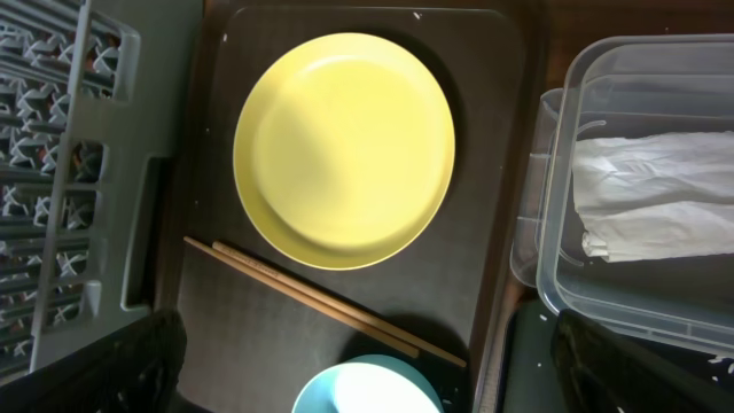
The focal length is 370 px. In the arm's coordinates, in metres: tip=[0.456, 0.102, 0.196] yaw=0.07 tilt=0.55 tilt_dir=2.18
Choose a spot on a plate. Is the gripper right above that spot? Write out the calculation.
Plate: pixel (342, 161)
Going straight down, the gripper lands at: (443, 260)
Error right in the picture ≈ -0.083 m
Error up in the picture ≈ 0.079 m
Picture right, in the arm's axes = (cos(yaw), sin(yaw)) = (cos(0.07), sin(0.07)) = (0.998, 0.070)
Picture up, in the arm's axes = (-sin(yaw), cos(yaw)) = (-0.070, 0.998)
Move = error right * picture right + error up * picture up = -0.083 * (0.998, 0.070) + 0.079 * (-0.070, 0.998) = (-0.088, 0.073) m
Target = tip + move = (0.456, 0.102) + (-0.088, 0.073) = (0.368, 0.175) m
Length of the move = sqrt((-0.088)^2 + 0.073^2) = 0.114 m
Lined up (within 0.02 m)? 0.114 >= 0.02, so no
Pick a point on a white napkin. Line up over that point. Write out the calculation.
White napkin: pixel (654, 181)
Going straight down, the gripper lands at: (443, 260)
Error right in the picture ≈ 0.133 m
Error up in the picture ≈ 0.055 m
Picture right, in the arm's axes = (cos(yaw), sin(yaw)) = (cos(0.07), sin(0.07)) = (0.998, 0.070)
Picture up, in the arm's axes = (-sin(yaw), cos(yaw)) = (-0.070, 0.998)
Move = error right * picture right + error up * picture up = 0.133 * (0.998, 0.070) + 0.055 * (-0.070, 0.998) = (0.129, 0.064) m
Target = tip + move = (0.456, 0.102) + (0.129, 0.064) = (0.585, 0.166) m
Length of the move = sqrt(0.129^2 + 0.064^2) = 0.144 m
Lined up to begin with (within 0.02 m)? 0.144 >= 0.02, so no
